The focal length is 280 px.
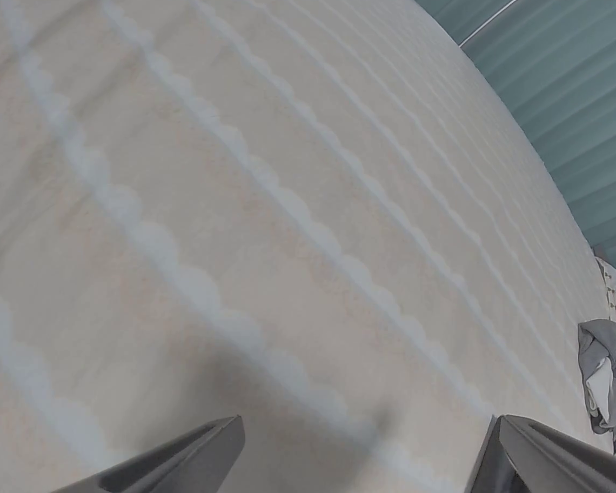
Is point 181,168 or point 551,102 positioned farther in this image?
point 551,102

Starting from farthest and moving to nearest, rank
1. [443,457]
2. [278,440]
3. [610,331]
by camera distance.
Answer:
1. [610,331]
2. [443,457]
3. [278,440]

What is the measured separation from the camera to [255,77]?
214mm

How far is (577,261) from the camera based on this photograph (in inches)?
23.04

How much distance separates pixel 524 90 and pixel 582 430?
1440mm

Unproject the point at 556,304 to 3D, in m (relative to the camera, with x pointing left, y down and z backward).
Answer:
(-0.423, 0.088, -0.352)

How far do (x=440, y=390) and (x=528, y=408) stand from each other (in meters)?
0.158

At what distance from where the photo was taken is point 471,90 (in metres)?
0.607

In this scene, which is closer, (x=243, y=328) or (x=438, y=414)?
(x=243, y=328)

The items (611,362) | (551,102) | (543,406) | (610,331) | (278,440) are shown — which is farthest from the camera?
(551,102)

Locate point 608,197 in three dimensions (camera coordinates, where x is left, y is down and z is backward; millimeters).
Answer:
(-1520, -330, -933)

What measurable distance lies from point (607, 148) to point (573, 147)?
18.2cm

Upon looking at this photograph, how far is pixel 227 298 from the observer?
0.135 meters

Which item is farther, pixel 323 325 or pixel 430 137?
pixel 430 137

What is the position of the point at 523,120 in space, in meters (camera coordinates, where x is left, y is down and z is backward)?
(-1.020, -0.675, -1.078)

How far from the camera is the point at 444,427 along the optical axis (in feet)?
0.503

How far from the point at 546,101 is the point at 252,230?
1556mm

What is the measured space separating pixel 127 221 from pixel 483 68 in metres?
1.585

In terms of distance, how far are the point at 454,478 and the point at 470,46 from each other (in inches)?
64.03

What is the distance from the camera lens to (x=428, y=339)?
181 mm

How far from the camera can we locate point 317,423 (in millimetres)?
124

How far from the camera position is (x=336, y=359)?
0.476 ft

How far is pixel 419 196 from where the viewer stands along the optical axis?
0.250m
